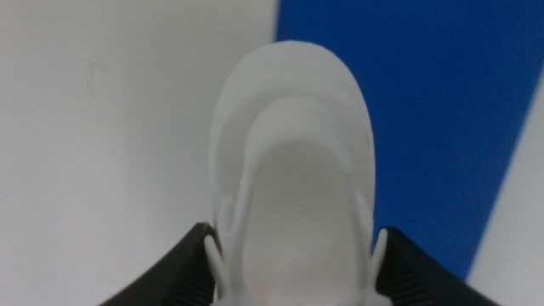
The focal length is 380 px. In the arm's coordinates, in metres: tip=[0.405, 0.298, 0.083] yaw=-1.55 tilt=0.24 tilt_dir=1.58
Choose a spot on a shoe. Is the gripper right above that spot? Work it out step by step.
Shoe: at (291, 141)
Spot straight below the gripper: (293, 254)
Error right in the image ~ -0.003 m
Error up in the image ~ 0.032 m
Image right, in the arm's axes = (cos(yaw), sin(yaw)) = (cos(-1.55), sin(-1.55)) = (0.021, -1.000)
Image up, in the arm's axes = (-sin(yaw), cos(yaw)) = (1.000, 0.021)
Move = error right * image right + error up * image up = -0.003 * (0.021, -1.000) + 0.032 * (1.000, 0.021) = (0.032, 0.004) m
New position = tip + move = (0.405, 0.298) + (0.032, 0.004) = (0.437, 0.302) m
Length of the move = sqrt(0.032**2 + 0.004**2) = 0.032 m
Lined up (within 0.02 m)? 0.032 >= 0.02, so no
